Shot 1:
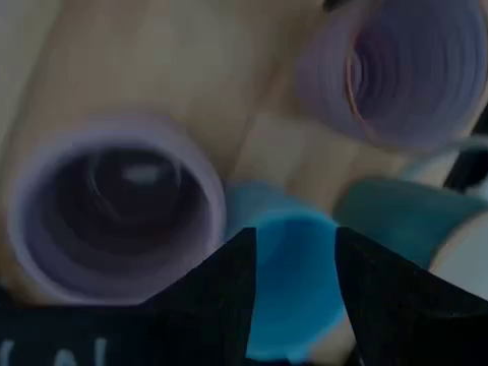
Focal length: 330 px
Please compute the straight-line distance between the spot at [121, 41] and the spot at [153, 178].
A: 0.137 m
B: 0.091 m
B
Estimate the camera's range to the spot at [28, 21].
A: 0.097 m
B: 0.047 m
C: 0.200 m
C
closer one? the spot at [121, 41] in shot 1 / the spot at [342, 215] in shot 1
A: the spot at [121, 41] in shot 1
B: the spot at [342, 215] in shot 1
A
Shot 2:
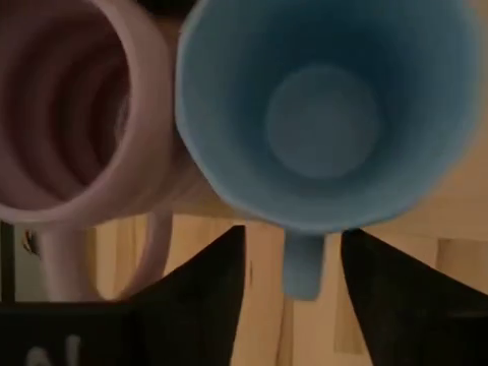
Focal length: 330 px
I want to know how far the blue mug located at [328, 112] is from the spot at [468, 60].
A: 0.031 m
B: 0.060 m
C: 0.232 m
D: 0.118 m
B
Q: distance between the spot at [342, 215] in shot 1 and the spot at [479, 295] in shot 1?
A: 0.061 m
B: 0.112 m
B
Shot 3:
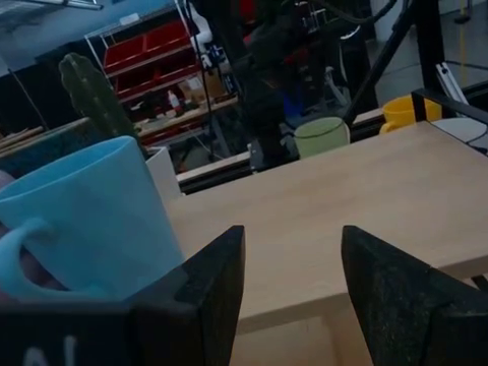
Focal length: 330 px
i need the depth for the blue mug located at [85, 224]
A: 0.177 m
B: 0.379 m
A
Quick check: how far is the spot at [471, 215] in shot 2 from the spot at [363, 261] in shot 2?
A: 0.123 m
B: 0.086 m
A
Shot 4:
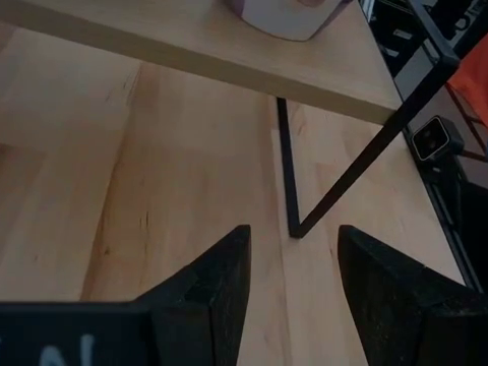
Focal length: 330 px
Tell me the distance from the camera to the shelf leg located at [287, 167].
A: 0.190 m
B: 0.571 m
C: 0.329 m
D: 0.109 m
C
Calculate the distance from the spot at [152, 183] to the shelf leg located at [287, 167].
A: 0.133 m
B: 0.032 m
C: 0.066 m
A
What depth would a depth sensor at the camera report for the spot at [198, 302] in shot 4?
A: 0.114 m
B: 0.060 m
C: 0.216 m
B
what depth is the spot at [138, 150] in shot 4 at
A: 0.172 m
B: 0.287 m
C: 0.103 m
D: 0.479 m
B
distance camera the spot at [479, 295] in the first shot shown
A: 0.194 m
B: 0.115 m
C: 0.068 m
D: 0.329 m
A
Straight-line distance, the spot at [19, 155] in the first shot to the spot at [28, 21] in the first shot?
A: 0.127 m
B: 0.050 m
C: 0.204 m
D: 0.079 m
D
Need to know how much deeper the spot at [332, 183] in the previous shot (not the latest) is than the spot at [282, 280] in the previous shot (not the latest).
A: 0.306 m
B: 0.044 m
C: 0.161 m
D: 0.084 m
D
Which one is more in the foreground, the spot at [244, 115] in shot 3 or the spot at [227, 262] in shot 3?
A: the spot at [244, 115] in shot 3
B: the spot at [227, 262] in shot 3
B
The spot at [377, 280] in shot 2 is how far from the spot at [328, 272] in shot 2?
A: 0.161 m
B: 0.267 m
B
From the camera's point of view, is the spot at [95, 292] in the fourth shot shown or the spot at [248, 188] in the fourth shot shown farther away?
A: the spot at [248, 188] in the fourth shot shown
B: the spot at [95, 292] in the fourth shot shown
A
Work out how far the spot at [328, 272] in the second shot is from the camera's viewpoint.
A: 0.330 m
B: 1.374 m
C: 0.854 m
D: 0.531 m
A
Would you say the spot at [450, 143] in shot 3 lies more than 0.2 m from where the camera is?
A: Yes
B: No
A
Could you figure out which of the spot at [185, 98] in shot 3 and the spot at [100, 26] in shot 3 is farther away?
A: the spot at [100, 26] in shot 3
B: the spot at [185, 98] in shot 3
A
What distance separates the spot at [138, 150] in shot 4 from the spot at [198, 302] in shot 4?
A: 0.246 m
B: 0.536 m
A
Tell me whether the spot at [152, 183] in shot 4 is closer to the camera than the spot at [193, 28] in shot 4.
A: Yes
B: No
B
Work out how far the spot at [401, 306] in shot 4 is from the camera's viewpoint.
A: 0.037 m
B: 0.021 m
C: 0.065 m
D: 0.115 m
C
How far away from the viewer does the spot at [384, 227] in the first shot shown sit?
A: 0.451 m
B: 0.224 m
B
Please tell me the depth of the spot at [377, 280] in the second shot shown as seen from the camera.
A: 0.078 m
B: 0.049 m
A
